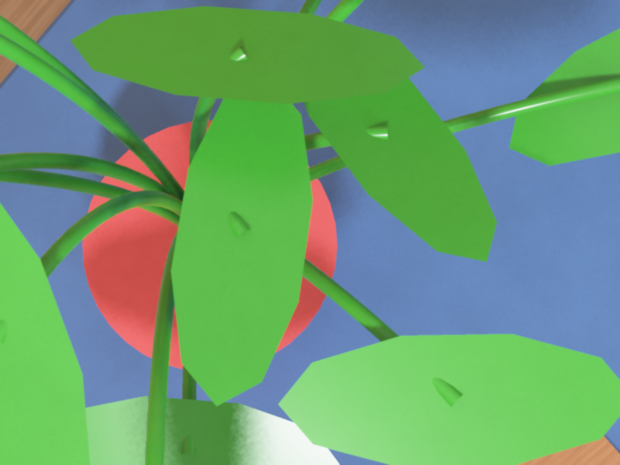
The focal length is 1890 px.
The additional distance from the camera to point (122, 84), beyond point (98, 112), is 27.1 cm.
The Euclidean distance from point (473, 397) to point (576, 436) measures 2.6 cm.
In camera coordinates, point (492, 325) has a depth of 71.1 cm.
